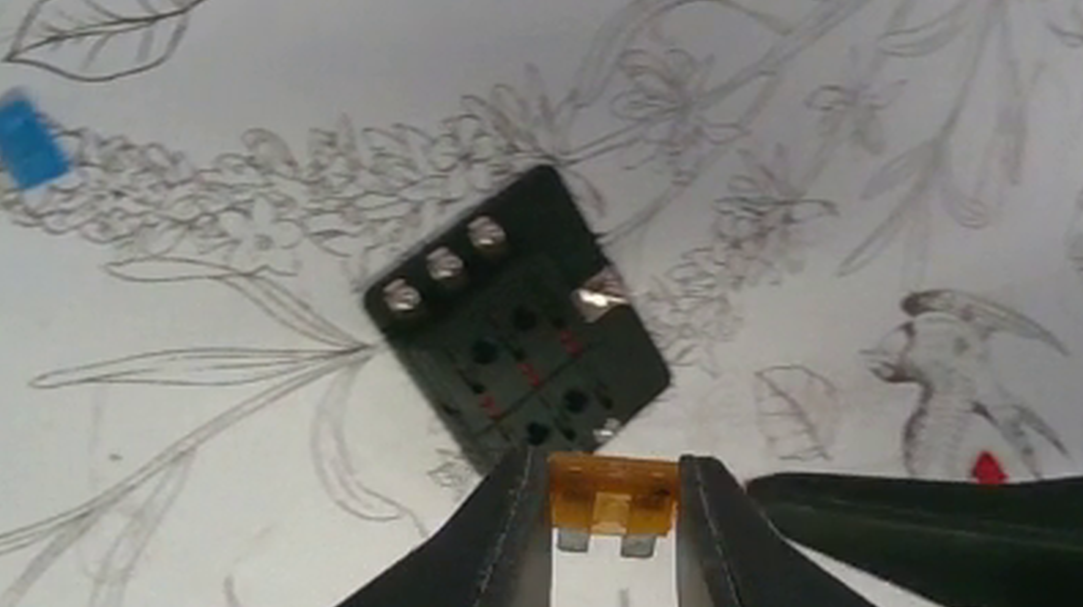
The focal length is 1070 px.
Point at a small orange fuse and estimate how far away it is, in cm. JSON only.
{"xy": [605, 493], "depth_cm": 15.1}
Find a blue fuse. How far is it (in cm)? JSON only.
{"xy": [20, 138], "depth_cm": 24.6}
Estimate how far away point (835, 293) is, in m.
0.391
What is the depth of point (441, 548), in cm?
10.4
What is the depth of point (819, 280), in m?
0.386
